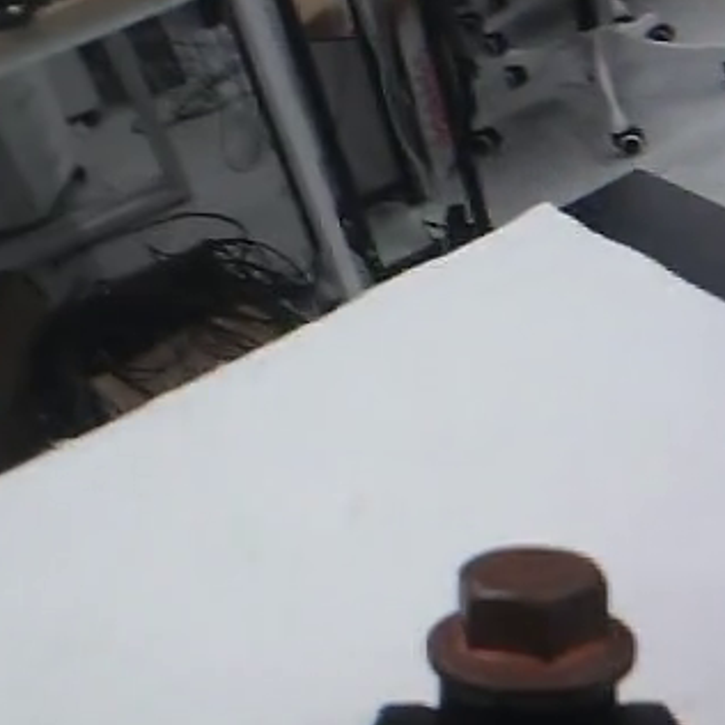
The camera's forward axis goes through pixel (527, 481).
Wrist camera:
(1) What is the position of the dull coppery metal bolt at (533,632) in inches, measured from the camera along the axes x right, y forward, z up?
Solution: (0.0, 4.1, -0.6)
